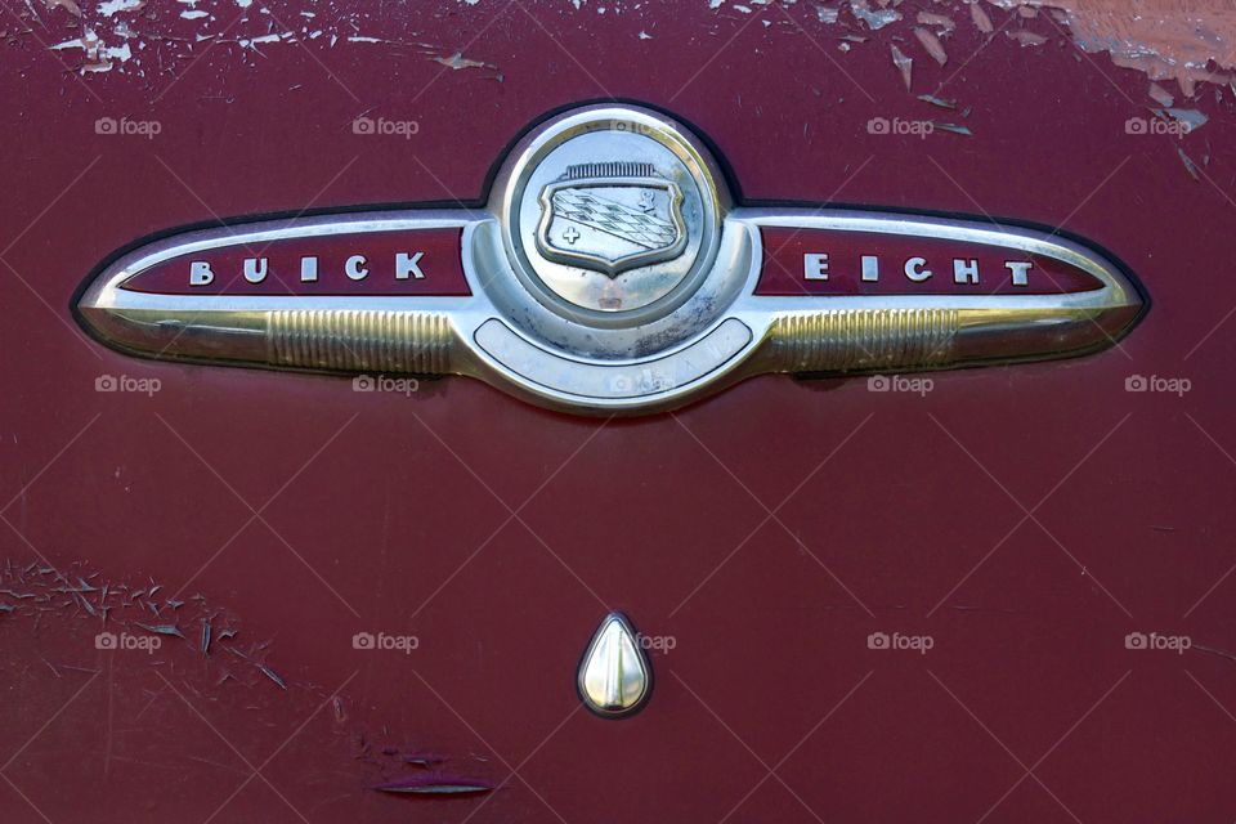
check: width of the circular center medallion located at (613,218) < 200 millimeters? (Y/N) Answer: Y
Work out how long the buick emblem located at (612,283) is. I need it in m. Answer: I'd say 0.43 meters.
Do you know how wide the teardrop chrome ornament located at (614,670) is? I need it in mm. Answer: Around 28 millimeters across.
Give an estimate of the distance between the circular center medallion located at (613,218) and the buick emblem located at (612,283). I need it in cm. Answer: My estimate is 3 centimeters.
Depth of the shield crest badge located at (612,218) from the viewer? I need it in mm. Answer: About 790 millimeters.
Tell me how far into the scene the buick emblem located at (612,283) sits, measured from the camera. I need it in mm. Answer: Somewhere near 789 millimeters.
